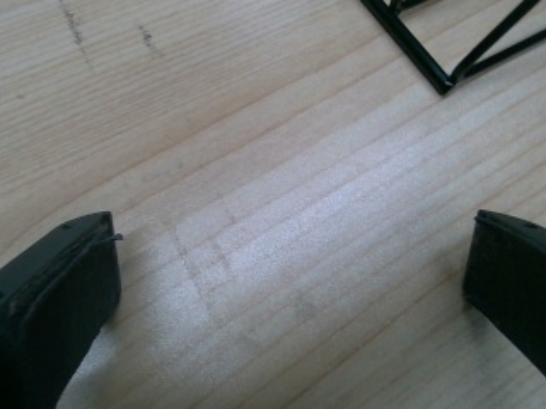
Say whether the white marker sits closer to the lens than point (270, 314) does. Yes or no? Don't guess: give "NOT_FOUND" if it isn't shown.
NOT_FOUND

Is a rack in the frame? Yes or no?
Yes.

